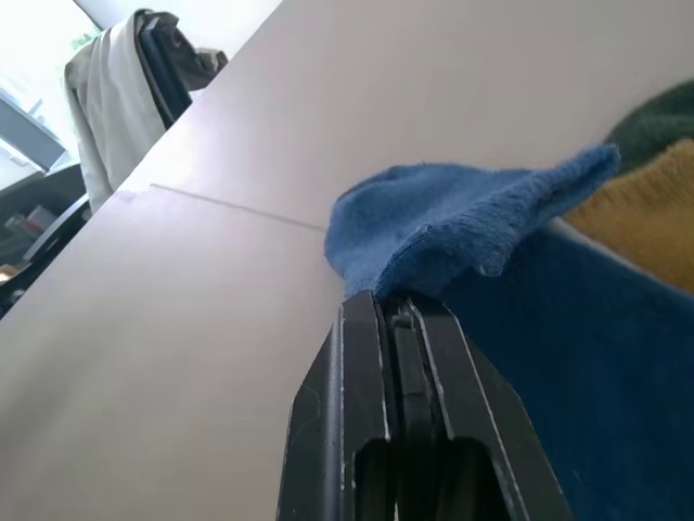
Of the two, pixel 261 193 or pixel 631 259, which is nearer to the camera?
pixel 631 259

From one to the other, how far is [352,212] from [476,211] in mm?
101

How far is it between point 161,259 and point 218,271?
89 millimetres

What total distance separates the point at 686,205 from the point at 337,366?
13.1 centimetres

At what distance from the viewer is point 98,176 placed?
860mm

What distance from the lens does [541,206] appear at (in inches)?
4.24

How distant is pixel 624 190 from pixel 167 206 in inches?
14.92

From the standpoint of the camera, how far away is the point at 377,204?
0.607 feet

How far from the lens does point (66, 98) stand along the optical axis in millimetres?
831

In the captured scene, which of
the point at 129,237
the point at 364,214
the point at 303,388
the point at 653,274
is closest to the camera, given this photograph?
the point at 303,388

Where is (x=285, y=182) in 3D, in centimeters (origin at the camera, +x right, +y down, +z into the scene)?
(-4.0, -5.6, 31.1)

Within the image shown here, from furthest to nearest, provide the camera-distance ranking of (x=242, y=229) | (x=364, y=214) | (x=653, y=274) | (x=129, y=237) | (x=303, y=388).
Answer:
(x=129, y=237) > (x=242, y=229) > (x=364, y=214) > (x=653, y=274) > (x=303, y=388)

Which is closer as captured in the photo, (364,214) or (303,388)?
(303,388)

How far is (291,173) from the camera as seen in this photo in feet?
1.032

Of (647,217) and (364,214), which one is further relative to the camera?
(364,214)

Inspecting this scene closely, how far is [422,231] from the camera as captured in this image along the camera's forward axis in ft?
0.287

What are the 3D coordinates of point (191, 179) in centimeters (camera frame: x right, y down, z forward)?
(-14.6, -7.9, 41.4)

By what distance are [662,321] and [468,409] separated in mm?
78

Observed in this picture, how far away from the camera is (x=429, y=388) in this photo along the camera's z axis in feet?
0.208

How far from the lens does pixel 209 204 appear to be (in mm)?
362

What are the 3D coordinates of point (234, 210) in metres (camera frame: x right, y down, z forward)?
(-0.083, -0.039, 0.331)

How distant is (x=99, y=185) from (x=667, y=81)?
3.063ft

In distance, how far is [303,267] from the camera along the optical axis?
0.246m
